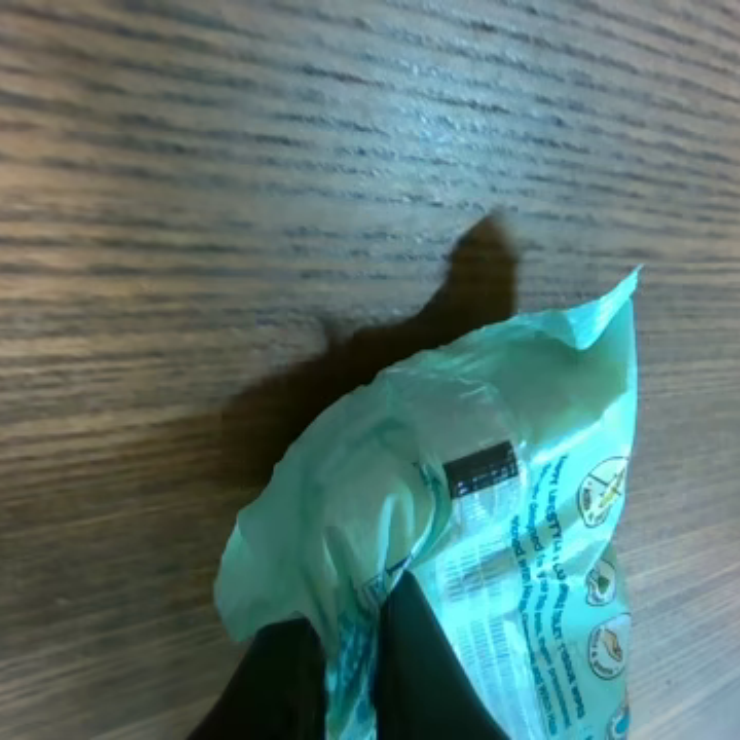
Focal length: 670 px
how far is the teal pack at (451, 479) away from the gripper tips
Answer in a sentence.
The distance separating the teal pack at (451, 479) from the fingertips is 1.0 inches.
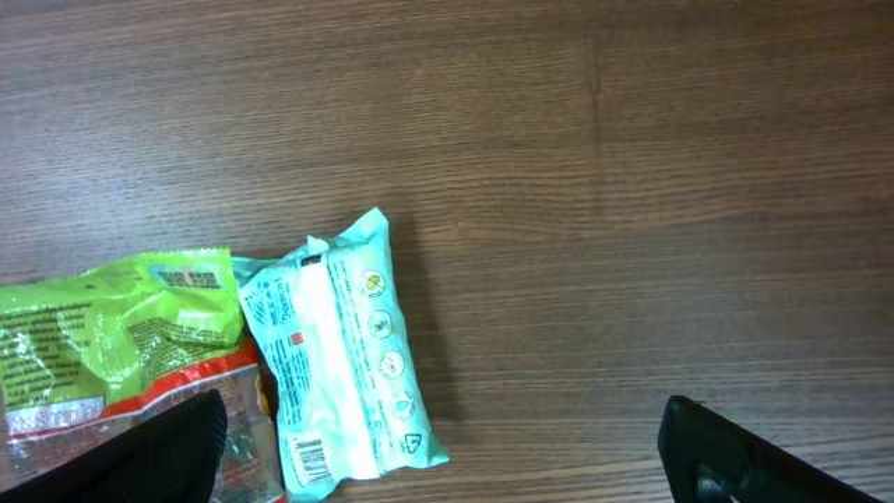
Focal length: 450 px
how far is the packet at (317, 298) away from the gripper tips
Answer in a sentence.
The distance separating the packet at (317, 298) from the fingertips is 5.0 inches.
